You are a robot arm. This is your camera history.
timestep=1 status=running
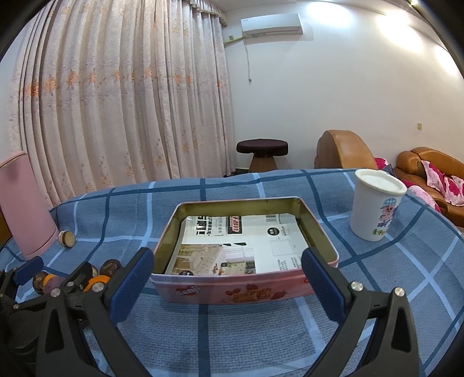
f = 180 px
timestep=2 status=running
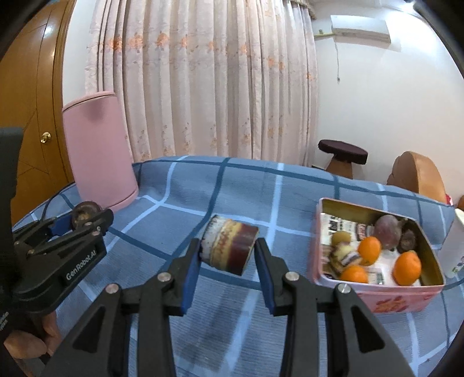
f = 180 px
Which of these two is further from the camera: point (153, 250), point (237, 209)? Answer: Point (237, 209)
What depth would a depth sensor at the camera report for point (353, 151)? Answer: 150.4 cm
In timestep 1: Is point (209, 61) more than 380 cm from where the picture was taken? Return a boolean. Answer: False
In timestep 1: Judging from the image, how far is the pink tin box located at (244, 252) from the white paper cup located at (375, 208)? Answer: 20.7 cm
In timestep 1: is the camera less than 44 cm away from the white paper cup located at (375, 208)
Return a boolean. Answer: True
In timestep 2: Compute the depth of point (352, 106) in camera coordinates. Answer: 164.1 cm
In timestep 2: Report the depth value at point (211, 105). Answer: 106.0 cm
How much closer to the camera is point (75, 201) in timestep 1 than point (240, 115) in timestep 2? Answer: 90.6 cm
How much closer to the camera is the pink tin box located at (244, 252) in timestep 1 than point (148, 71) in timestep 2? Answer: 49.8 cm
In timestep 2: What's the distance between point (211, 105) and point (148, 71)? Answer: 47.7 cm
